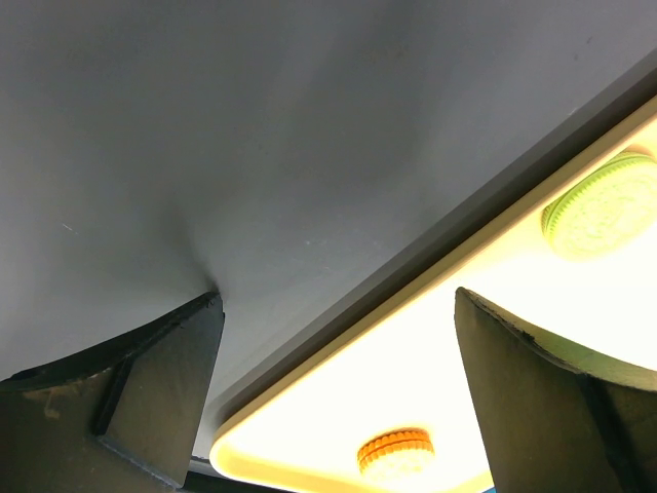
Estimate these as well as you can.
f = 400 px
- If you stretched a string from the spot at pixel [33, 216] straight to the spot at pixel [214, 143], how long would it be? Reply in plain English.
- I get 5.8 cm.
- the depth at the spot at pixel [597, 90]? Reply in plain English.
- Roughly 12.3 cm from the viewpoint.
- Can you tell how far the spot at pixel [214, 143] is from the camera? Reply in plain English.
- The spot at pixel [214, 143] sits about 11.3 cm away.
- What's the 3D distance the spot at pixel [158, 248] to the spot at pixel [218, 326]? Reply in plain English.
- Best guess: 3.5 cm.
